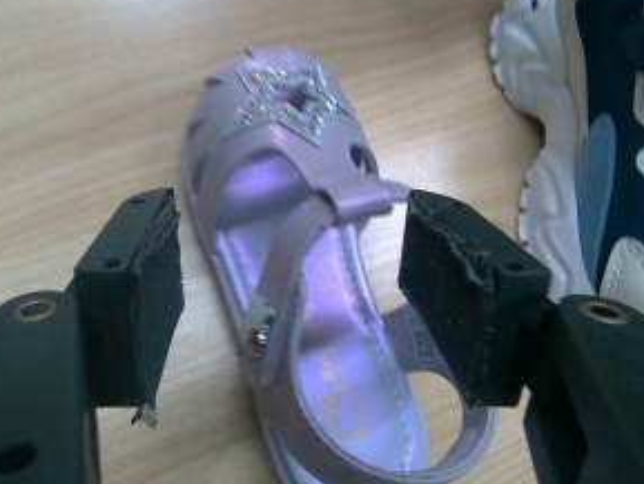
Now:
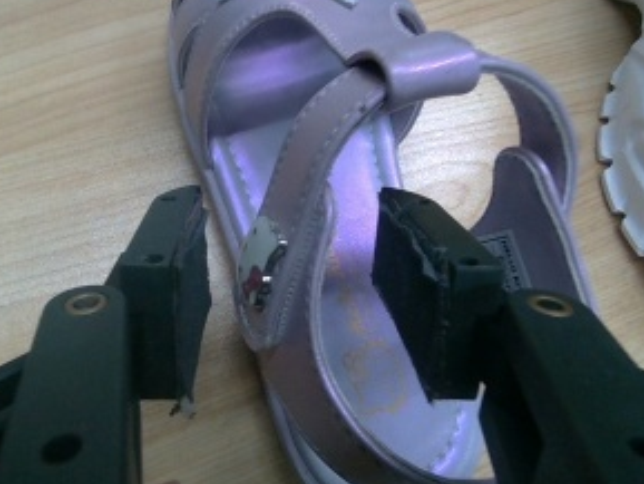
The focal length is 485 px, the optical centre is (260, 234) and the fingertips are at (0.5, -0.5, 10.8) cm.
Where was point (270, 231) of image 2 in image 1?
[264, 304]
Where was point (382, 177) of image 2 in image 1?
[347, 259]
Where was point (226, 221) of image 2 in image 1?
[228, 294]
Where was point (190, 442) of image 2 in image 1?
[188, 475]
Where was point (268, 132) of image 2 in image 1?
[262, 228]
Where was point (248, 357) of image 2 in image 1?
[248, 403]
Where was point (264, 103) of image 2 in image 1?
[258, 205]
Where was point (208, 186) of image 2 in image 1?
[214, 266]
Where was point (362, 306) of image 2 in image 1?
[334, 359]
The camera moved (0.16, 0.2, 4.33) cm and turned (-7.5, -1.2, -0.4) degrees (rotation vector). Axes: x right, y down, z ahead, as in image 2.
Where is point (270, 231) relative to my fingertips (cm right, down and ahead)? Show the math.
Same point in image 1: (264, 304)
Lens distortion: small
Corrected for the turn = (264, 304) rotated by (7.5, 1.2, 0.4) degrees = (274, 240)
Parallax in y = 240 − 231 = 9 px, too small to triangulate
Depth ≈ 8.8 cm
Right of the camera = (x − centre x) × depth ÷ focal length = (270 − 260) × 8.8 ÷ 485 = 0.2 cm
Down from the camera = (y − centre y) × depth ÷ focal length = (231 − 234) × 8.8 ÷ 485 = -0.1 cm
From the fingertips = (right, down, depth) − fingertips = (0.2, -0.1, 8.8) − (0.5, -0.5, 10.8) = (-0.3, 0.4, -2.0) cm
Would the fingertips close on that exact spot? yes
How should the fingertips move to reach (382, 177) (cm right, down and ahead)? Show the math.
Same point in image 1: (347, 259)
Lens distortion: small
Corrected for the turn = (347, 259) rotated by (7.5, 1.2, 0.4) degrees = (358, 196)
Parallax in x = 358 − 382 = -24 px
Pixels from centre = 358 − 260 = 98 px
Depth = (focal length × move right − pixels from centre × move ahead) ÷ parallax = (485 × 0.16 − 98 × 4.33) ÷ (-24) = (77.6 − 424.34) ÷ (-24) = -346.74 ÷ (-24) = 14.4 cm
Right of the camera = (x − centre x) × depth ÷ focal length = (382 − 260) × 14.4 ÷ 485 = 3.6 cm
Down from the camera = (y − centre y) × depth ÷ focal length = (177 − 234) × 14.4 ÷ 485 = -1.7 cm
From the fingertips = (right, down, depth) − fingertips = (3.6, -1.7, 14.4) − (0.5, -0.5, 10.8) = (3.1, -1.2, 3.6) cm
Would the fingertips close on that exact spot? no
